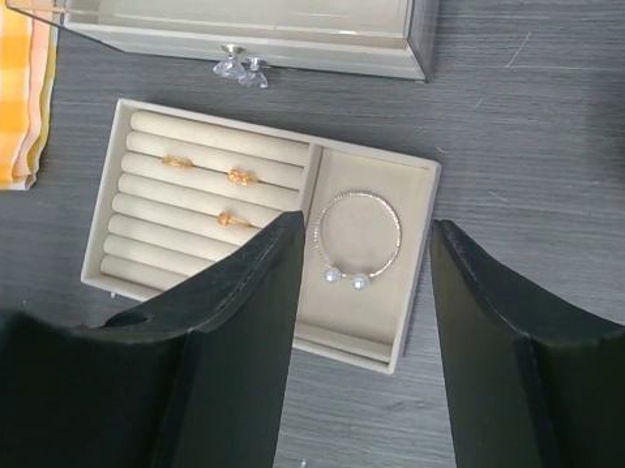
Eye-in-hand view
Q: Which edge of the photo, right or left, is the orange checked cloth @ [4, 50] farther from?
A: right
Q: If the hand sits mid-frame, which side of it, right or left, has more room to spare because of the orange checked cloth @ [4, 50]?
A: right
